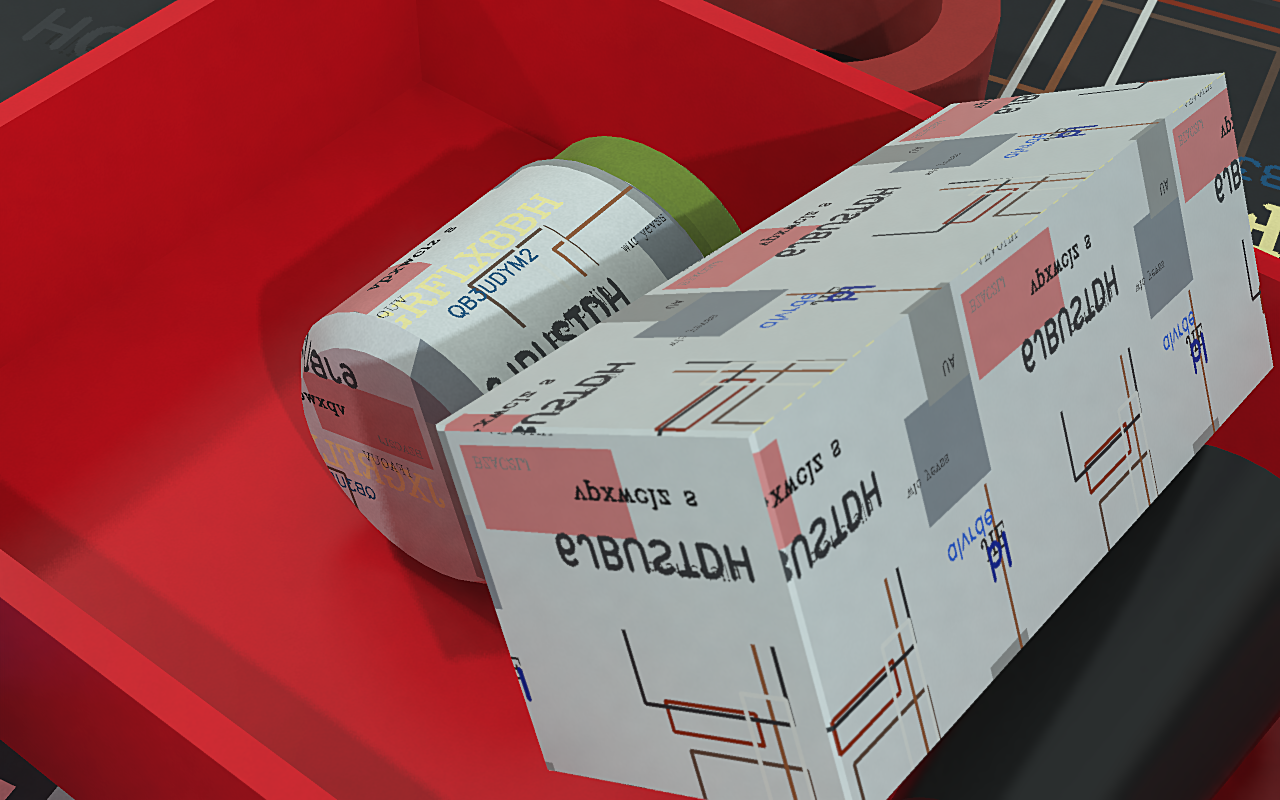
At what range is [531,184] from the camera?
45.1 centimetres

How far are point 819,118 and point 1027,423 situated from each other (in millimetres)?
179

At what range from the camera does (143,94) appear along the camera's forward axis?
19.92 inches

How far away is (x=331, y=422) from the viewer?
1.458 feet

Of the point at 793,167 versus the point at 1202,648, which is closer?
the point at 1202,648

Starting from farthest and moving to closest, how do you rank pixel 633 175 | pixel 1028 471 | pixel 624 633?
pixel 633 175 → pixel 1028 471 → pixel 624 633

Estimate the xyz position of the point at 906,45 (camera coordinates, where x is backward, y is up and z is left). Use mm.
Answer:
(-607, 118, -89)

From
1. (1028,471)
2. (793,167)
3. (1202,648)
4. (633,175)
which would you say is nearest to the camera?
(1028,471)

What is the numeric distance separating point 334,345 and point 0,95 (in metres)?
0.243

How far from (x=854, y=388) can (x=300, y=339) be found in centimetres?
25.6

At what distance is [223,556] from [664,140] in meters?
0.184

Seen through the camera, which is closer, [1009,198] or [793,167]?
[1009,198]

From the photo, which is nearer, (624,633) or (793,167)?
(624,633)

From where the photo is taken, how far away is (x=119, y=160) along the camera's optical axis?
0.510 metres

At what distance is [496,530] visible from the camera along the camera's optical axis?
1.079 ft

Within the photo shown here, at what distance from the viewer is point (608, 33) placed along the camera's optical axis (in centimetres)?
53.8

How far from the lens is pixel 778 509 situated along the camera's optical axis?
11.29 inches

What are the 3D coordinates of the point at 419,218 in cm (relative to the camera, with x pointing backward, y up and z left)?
(-55.9, 5.6, 6.7)

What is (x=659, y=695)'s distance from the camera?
1.052ft

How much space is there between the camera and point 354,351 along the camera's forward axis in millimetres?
417

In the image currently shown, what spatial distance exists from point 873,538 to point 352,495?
0.189m

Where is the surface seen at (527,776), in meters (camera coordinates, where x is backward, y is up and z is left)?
(-0.422, -0.087, 0.026)

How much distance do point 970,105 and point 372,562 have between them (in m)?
0.190
